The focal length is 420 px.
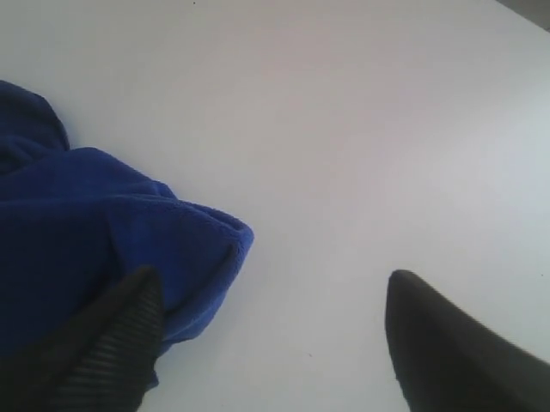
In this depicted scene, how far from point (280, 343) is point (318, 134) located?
0.587ft

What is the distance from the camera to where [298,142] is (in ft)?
1.218

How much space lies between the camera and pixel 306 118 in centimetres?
37.6

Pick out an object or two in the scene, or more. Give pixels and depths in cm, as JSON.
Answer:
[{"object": "blue towel", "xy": [78, 233], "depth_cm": 29.1}]

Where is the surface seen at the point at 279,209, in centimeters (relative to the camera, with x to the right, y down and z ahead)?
(0.5, 1.7, 35.7)

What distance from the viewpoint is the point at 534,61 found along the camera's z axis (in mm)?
423

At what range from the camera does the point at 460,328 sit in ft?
0.281

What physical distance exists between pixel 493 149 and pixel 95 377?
0.404 metres

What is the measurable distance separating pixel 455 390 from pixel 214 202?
0.284m

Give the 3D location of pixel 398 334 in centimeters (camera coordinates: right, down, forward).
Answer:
(3.2, 3.7, 10.9)

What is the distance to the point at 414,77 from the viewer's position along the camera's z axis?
0.400m

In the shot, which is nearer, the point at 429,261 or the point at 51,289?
the point at 51,289

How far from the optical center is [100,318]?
86 mm

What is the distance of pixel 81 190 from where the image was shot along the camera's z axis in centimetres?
30.9

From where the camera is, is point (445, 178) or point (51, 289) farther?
point (445, 178)

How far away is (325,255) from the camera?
35.6cm

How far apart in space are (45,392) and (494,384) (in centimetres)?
6.8
